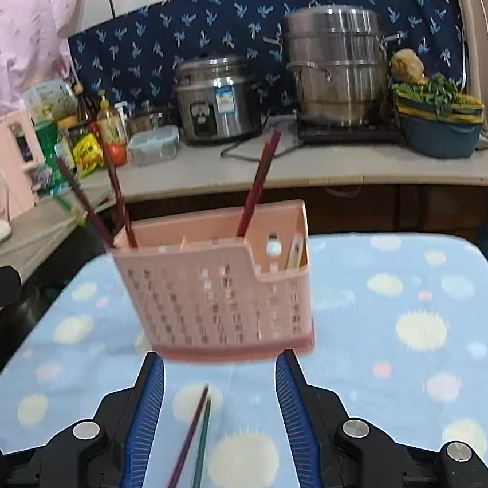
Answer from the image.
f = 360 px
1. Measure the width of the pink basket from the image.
about 17.5 cm
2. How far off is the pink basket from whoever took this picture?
about 33.1 cm
